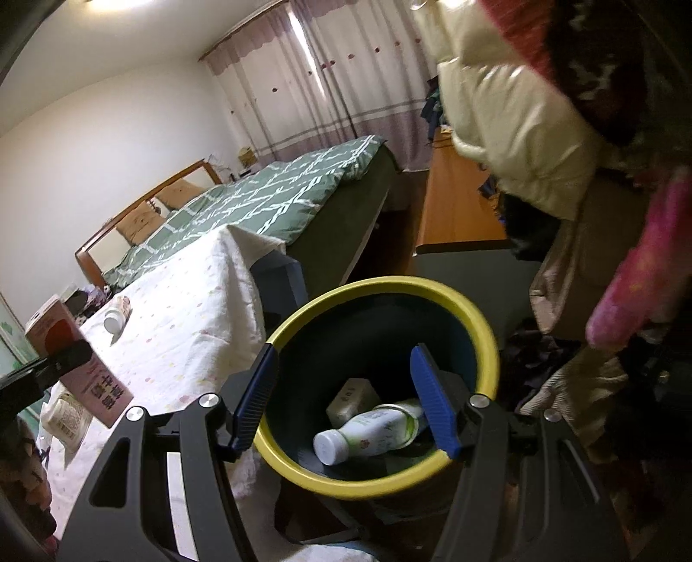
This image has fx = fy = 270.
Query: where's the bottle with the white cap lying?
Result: in the yellow-rimmed bin
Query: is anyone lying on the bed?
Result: no, nobody's on it
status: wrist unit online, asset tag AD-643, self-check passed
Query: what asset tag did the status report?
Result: AD-643
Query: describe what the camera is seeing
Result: A bedroom with a green-covered bed, a cloth-covered surface holding some containers, clothes hanging on the right, and a dark bin with a yellow rim in front of the gripper.
Query: Which is at less depth: the point at (392, 306) or the point at (396, 106)?
Result: the point at (392, 306)
Query: Can you tell me whether the point at (334, 496) or the small pale box near (353, 400) is closer to the camera?
Result: the point at (334, 496)
